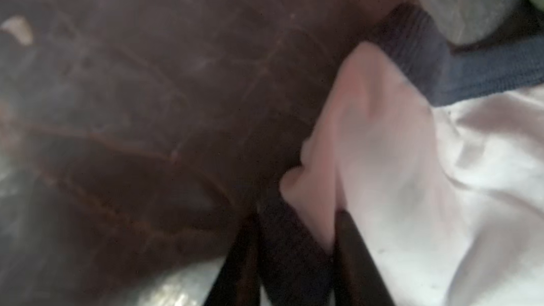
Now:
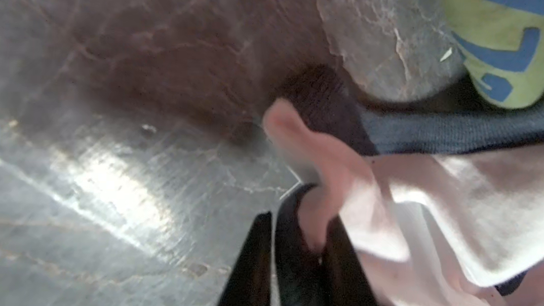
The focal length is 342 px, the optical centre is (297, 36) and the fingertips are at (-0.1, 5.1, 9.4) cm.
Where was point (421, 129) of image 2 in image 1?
[490, 65]
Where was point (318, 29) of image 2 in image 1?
out of view
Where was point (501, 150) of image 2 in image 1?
out of view
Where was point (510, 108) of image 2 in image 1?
out of view
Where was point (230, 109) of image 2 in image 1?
[278, 11]
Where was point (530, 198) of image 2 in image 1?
out of view
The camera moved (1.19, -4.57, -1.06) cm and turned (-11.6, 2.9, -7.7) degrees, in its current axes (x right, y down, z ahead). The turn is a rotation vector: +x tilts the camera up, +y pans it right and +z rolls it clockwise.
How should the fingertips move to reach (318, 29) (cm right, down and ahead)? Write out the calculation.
In image 1: out of view, so can't triangulate
Depth ≈ 10.3 cm
Right of the camera = (x − centre x) × depth ÷ focal length = (318 − 297) × 10.3 ÷ 342 = 0.6 cm
Down from the camera = (y − centre y) × depth ÷ focal length = (29 − 36) × 10.3 ÷ 342 = -0.2 cm
Offset = (right, down, depth) − fingertips = (0.6, -0.2, 10.3) − (-0.1, 5.1, 9.4) = (0.7, -5.3, 0.9) cm
Between the fingers? no
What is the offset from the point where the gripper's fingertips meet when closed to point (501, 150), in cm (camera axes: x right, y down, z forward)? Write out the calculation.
In image 1: out of view, so can't triangulate
Depth ≈ 12.7 cm
Right of the camera ≈ 7.6 cm
Down from the camera ≈ 4.0 cm
Offset = (right, down, depth) − fingertips = (7.6, 4.0, 12.7) − (-0.1, 5.1, 9.4) = (7.7, -1.1, 3.3) cm
Between the fingers? no
